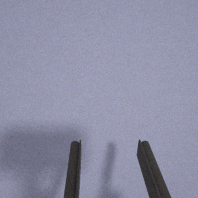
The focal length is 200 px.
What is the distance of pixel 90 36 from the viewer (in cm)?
16.7

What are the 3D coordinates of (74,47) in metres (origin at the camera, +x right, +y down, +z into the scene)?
(-0.021, -0.044, 0.165)

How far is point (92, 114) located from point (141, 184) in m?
0.064

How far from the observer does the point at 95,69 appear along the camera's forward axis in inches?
6.38

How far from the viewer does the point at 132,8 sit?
0.568 feet

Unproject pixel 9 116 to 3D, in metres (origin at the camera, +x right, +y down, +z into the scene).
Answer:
(-0.071, 0.014, 0.153)

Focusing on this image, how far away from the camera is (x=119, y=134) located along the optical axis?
0.153 m

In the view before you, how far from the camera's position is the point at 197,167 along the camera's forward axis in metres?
0.150

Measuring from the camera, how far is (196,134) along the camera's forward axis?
0.154 meters

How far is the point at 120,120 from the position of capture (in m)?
0.155

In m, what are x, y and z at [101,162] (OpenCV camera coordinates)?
(0.001, 0.048, 0.149)

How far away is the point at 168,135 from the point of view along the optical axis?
15.4 cm

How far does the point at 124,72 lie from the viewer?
16.2cm
